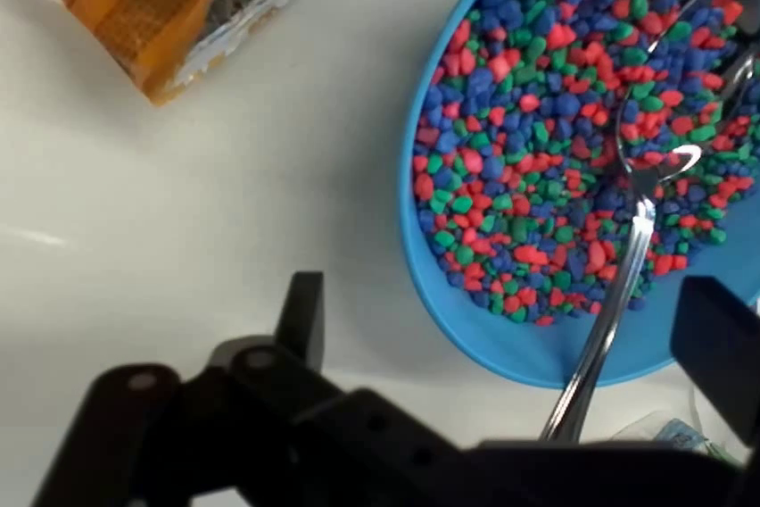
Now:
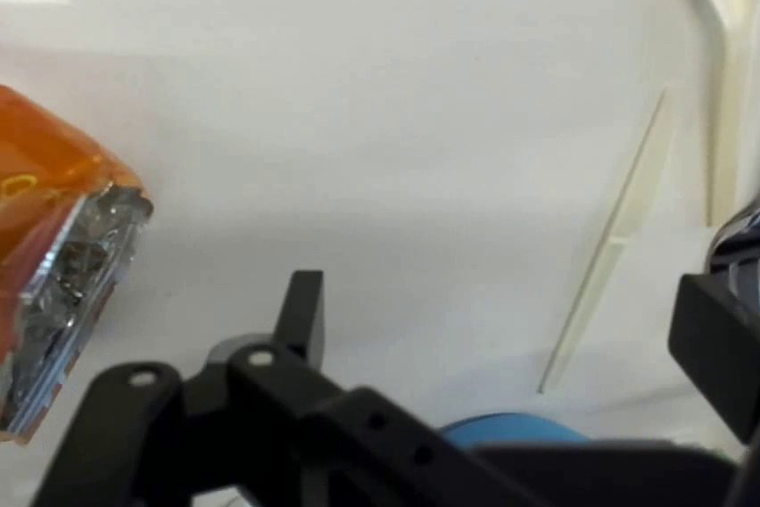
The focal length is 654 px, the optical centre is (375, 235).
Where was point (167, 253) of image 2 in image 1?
[320, 22]
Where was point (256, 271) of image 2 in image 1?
[384, 80]
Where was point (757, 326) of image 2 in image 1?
on the gripper
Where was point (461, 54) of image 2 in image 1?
out of view
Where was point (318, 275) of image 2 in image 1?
moved
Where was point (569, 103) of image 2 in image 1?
hidden
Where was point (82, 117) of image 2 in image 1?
out of view
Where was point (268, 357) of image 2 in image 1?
on the gripper
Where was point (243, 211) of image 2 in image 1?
[399, 11]
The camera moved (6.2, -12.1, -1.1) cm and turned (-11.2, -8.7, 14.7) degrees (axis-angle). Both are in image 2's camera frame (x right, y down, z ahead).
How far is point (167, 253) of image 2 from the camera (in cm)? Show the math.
In image 1: (320, 22)
Lens distortion: small
Without the rotation = (320, 22) rotated by (11.2, 8.7, -14.7) degrees = (345, -117)
Disparity in y = -117 − 253 = -370 px
Pixels from centre = -117 − 235 = -352 px
Depth = (focal length × move down − pixels from centre × move ahead) ÷ disparity = (654 × (-12.1) − (-352) × (-1.1)) ÷ (-370) = (-7913.4 − 387.2) ÷ (-370) = -8300.6 ÷ (-370) = 22.4 cm
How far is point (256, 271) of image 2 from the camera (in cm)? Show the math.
In image 1: (384, 80)
Lens distortion: small
Without the rotation = (384, 80) rotated by (11.2, 8.7, -14.7) degrees = (427, -75)
Disparity in y = -75 − 271 = -346 px
Pixels from centre = -75 − 235 = -310 px
Depth = (focal length × move down − pixels from centre × move ahead) ÷ disparity = (654 × (-12.1) − (-310) × (-1.1)) ÷ (-346) = (-7913.4 − 341) ÷ (-346) = -8254.4 ÷ (-346) = 23.9 cm
